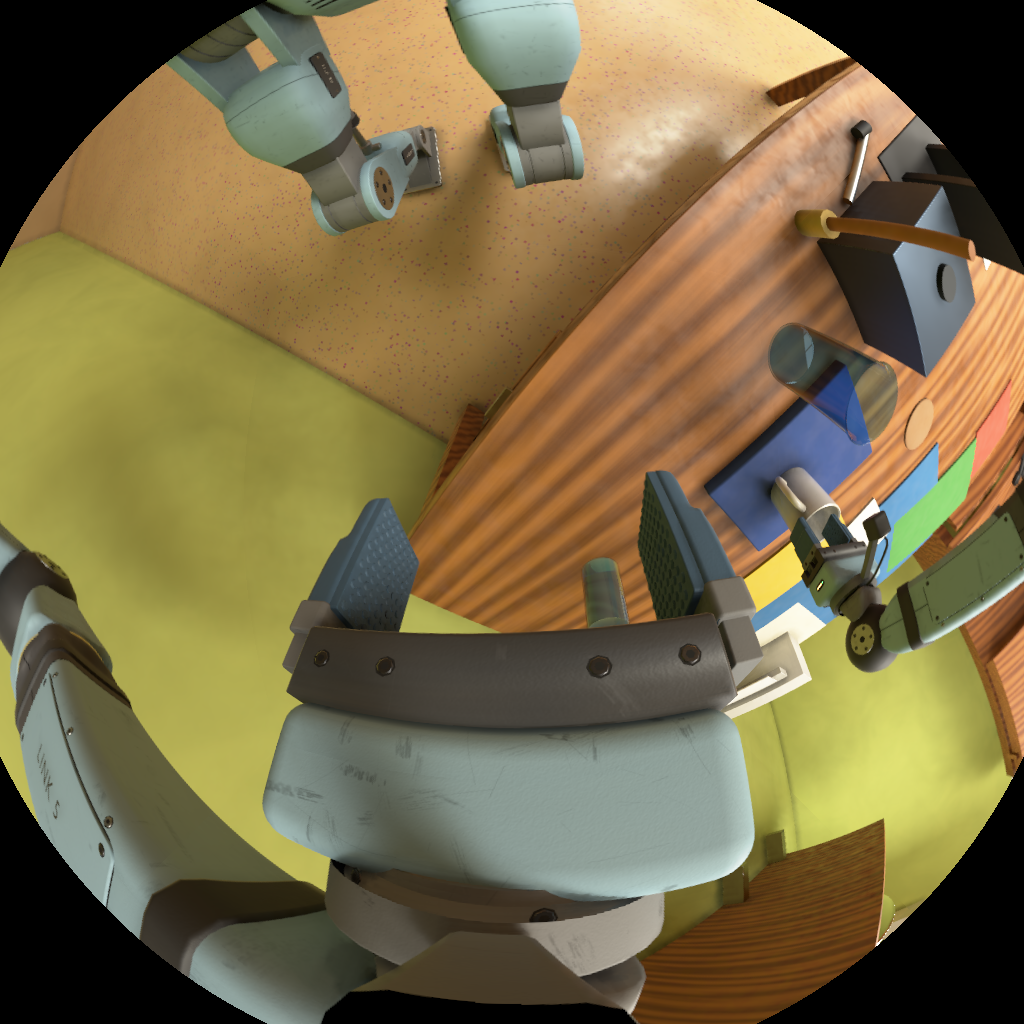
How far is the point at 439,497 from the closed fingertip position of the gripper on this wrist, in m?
0.387

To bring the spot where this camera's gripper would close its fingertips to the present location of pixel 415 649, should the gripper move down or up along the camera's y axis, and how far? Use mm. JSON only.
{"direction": "down", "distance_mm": 25}

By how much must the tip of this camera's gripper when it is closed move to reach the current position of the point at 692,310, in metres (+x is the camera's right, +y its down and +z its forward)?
(0.203, -0.233, 0.173)

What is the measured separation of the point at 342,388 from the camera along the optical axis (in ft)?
3.578

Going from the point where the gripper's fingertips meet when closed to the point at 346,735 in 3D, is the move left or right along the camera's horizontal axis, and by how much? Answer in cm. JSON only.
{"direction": "left", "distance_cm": 3.4}

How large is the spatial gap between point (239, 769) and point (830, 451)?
1.081 meters

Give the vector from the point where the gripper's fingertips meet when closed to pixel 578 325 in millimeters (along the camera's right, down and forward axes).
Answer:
(71, -209, 202)

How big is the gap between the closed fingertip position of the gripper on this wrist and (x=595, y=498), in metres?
0.376

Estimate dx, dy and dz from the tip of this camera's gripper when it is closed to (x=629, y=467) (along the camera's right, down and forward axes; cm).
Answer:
(15.9, -6.5, 31.8)

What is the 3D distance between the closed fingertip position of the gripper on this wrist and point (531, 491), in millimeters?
356

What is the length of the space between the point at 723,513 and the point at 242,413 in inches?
46.69

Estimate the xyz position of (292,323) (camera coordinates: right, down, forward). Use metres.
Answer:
(-0.809, -0.694, 0.944)

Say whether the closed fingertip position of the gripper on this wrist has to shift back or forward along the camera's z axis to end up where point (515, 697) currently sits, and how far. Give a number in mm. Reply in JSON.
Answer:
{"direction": "back", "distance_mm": 76}

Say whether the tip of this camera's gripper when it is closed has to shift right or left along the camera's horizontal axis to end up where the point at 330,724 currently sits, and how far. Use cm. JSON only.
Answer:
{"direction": "left", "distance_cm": 3.9}

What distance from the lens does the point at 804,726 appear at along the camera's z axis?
1428 millimetres

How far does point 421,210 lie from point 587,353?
0.897m

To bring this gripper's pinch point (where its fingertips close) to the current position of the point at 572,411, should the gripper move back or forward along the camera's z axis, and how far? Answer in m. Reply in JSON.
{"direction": "forward", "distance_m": 0.271}

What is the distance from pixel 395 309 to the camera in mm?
942

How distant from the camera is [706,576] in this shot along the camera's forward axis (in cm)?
7.4

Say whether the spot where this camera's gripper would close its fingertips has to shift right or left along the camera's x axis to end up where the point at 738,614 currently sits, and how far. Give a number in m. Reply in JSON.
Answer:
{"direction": "right", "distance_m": 0.049}
